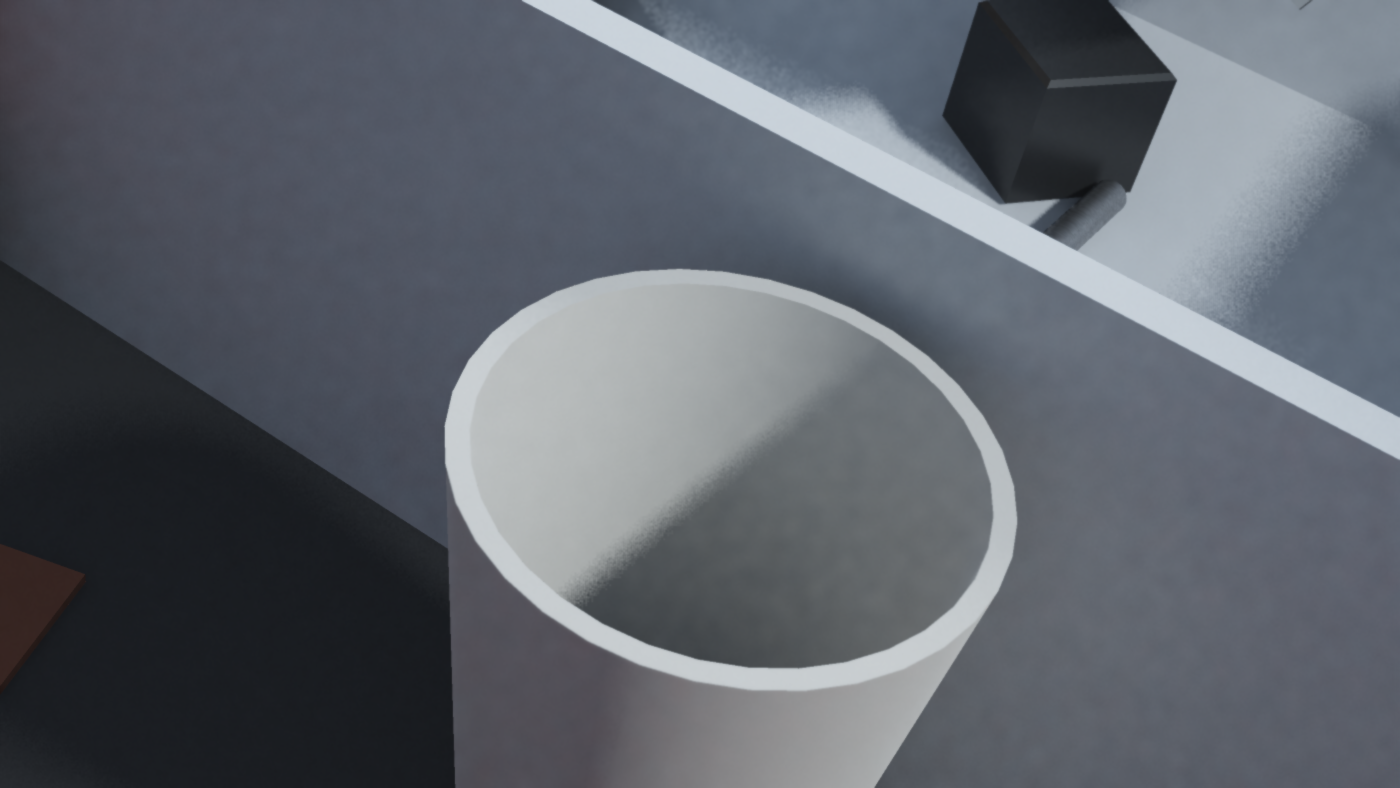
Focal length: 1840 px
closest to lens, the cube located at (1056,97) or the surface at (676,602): the surface at (676,602)
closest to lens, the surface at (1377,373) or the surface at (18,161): the surface at (18,161)
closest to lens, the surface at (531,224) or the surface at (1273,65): the surface at (531,224)
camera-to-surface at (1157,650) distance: 10.3 inches
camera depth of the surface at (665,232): 10.7 inches
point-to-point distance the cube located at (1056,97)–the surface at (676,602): 7.8 inches
